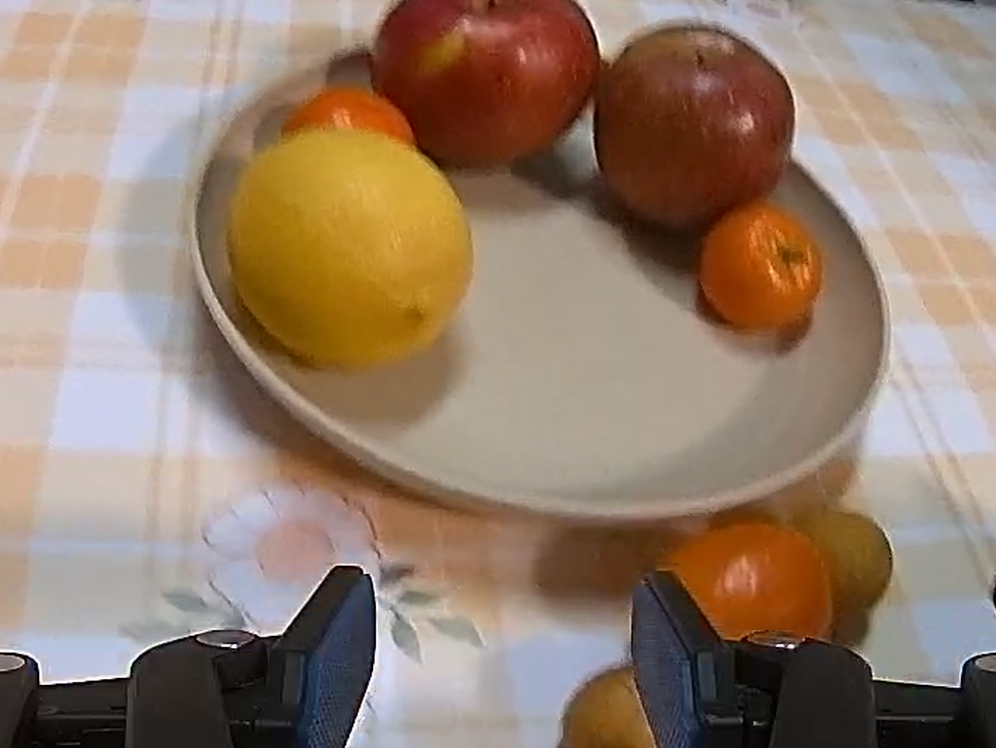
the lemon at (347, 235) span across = 56 mm
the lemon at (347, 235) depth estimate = 231 mm
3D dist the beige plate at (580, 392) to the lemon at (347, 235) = 79 mm
